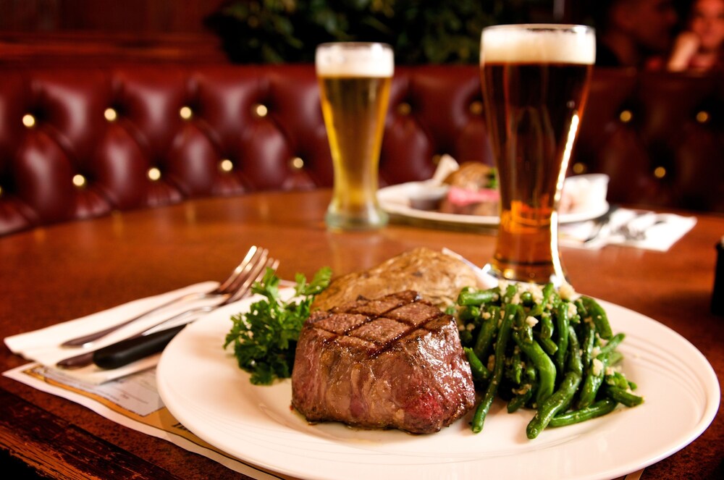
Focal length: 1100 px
Does a 19 cm opening suffice to grasp the grilled steak at pixel (383, 365) across its width? yep
Give the 3D distance separating the white napkin at pixel (634, 221) and the white dinner plate at pixel (421, 188). Reply in plain English. The straight-line distance between the white napkin at pixel (634, 221) and the white dinner plate at pixel (421, 188) is 21.6 cm.
Measure longest side of the tall beer glass at pixel (532, 135). Reply in plain English. In real life, the tall beer glass at pixel (532, 135) is about 19.3 cm long.
Seen from the camera, which is farther off, the grilled steak at pixel (383, 365) or the white napkin at pixel (634, 221)? Reply in plain English. Of the grilled steak at pixel (383, 365) and the white napkin at pixel (634, 221), the one farther from the camera is the white napkin.
Please estimate the real-world length of the white dinner plate at pixel (421, 188), taking its longest visible dimension. Reply in plain English. The longest side of the white dinner plate at pixel (421, 188) is approximately 22.7 cm.
